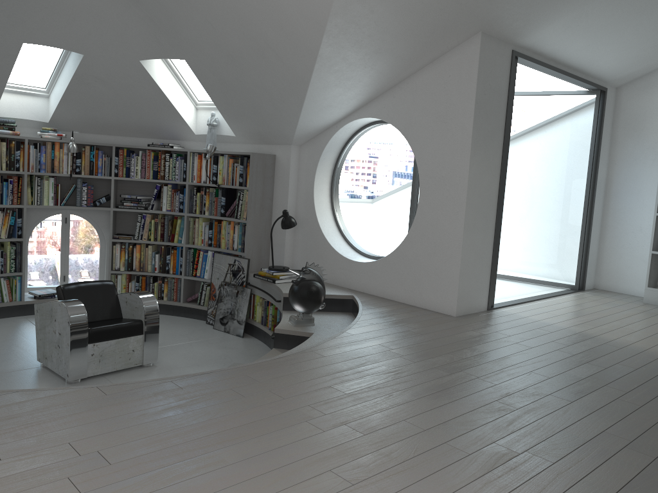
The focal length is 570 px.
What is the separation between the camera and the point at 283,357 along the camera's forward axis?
11.7ft

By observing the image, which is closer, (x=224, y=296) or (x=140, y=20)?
(x=140, y=20)

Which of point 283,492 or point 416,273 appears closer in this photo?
point 283,492

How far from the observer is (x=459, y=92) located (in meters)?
4.95

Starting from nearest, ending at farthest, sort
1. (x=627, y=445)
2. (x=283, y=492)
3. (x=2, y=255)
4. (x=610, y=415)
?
1. (x=283, y=492)
2. (x=627, y=445)
3. (x=610, y=415)
4. (x=2, y=255)

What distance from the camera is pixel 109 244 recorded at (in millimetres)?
6935

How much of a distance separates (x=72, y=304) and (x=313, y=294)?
1993 millimetres

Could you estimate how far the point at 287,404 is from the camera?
2840 mm

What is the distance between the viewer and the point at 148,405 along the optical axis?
2.72m

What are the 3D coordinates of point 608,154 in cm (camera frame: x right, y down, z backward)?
(339, -91, -691)

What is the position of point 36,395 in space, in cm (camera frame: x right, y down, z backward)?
(-140, 80, -274)

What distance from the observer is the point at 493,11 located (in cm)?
453

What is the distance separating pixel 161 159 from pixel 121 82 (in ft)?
3.37

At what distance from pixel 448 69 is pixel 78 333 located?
3.86 metres

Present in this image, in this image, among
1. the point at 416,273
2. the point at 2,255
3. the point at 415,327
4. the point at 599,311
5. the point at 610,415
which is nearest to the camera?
the point at 610,415

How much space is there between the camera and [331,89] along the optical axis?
526 cm

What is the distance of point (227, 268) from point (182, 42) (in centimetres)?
252

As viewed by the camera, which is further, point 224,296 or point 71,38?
point 224,296

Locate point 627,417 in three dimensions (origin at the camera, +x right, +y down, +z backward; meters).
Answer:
(1.56, 0.99, -2.98)

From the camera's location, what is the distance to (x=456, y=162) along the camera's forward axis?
4.98 m

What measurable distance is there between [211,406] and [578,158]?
27312 mm

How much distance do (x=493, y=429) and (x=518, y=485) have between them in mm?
509

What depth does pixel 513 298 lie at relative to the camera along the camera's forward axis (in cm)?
606
